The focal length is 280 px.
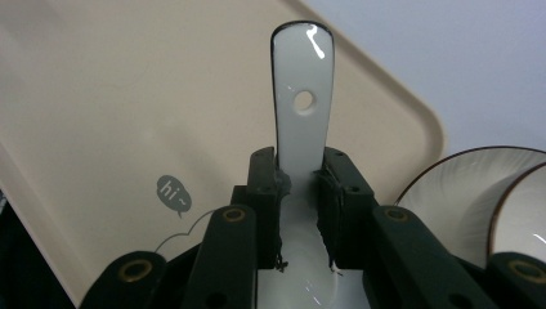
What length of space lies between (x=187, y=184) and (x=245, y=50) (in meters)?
0.120

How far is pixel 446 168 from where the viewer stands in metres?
0.178

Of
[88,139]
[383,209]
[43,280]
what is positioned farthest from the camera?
[88,139]

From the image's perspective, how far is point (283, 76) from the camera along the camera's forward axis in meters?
0.085

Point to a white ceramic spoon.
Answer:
(300, 110)

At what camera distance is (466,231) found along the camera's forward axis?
142 mm

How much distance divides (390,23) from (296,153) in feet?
0.696

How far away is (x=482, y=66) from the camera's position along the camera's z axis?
0.234m

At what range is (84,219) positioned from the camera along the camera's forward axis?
195mm

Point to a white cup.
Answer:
(524,213)

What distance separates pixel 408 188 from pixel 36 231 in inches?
9.66

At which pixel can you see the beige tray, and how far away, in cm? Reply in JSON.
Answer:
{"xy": [129, 97], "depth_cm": 22.3}

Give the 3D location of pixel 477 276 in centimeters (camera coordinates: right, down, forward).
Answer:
(4.6, 2.7, 6.2)

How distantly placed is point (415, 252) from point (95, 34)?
287mm

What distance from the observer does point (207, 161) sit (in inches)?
8.16

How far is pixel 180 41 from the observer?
238 mm

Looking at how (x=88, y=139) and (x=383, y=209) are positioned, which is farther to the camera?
(x=88, y=139)

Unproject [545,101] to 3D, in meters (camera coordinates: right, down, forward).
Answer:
(0.221, -0.043, 0.225)

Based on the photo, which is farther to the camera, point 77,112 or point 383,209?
point 77,112

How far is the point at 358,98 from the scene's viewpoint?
0.221 meters
